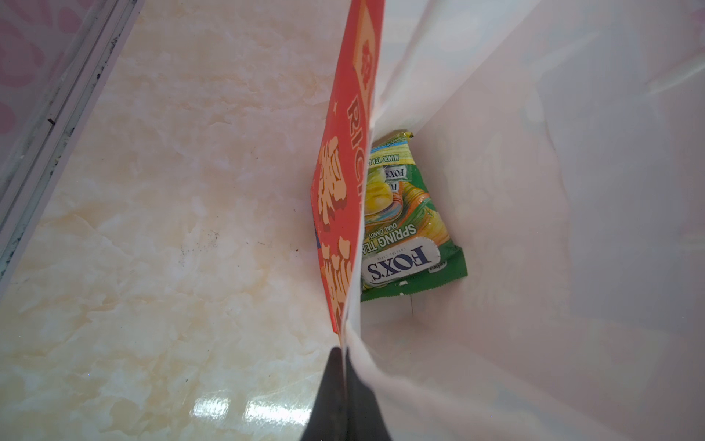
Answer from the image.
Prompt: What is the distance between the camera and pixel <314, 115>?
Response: 35.6 cm

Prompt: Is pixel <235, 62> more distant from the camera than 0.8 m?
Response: no

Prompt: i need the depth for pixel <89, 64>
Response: 31.6 cm

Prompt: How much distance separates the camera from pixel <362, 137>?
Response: 7.8 cm

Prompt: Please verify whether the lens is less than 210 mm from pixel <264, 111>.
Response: no

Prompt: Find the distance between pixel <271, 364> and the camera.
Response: 28.6 cm

